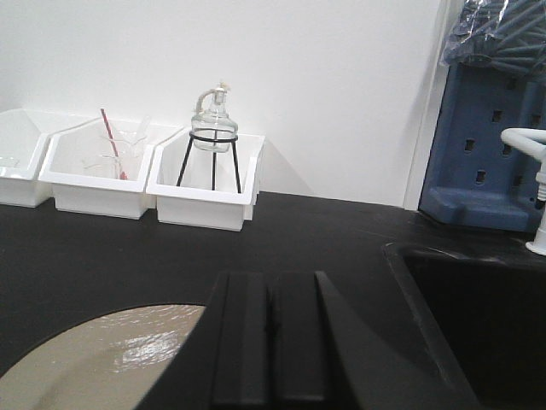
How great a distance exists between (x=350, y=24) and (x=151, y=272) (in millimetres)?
545

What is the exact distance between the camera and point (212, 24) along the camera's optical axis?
0.77 m

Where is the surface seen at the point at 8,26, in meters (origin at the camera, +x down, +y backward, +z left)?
(-0.304, -0.786, 0.489)

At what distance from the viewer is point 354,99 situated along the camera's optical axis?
0.80 m

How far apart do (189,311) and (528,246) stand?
0.61m

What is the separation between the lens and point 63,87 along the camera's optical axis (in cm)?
81.7

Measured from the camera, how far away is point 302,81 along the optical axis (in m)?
0.79

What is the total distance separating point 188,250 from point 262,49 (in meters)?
0.41

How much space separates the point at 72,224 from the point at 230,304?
0.60m

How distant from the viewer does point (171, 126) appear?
0.83m

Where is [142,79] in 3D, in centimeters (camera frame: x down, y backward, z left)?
(-21.3, -80.5, 24.8)

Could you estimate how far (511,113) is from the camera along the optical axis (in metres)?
0.76

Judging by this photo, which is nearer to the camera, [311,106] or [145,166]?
[145,166]

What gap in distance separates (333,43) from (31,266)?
0.60 meters

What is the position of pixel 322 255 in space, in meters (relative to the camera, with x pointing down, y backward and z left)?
(0.093, -0.610, -0.071)

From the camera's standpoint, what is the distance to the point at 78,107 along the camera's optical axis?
827 mm

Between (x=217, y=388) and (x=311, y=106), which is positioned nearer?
(x=217, y=388)

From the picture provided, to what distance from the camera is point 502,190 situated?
2.651 ft

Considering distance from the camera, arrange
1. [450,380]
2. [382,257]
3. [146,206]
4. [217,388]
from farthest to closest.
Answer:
[146,206], [382,257], [450,380], [217,388]

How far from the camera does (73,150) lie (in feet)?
2.24

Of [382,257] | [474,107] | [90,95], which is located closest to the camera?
[382,257]

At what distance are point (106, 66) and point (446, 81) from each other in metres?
0.63

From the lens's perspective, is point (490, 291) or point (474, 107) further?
point (474, 107)
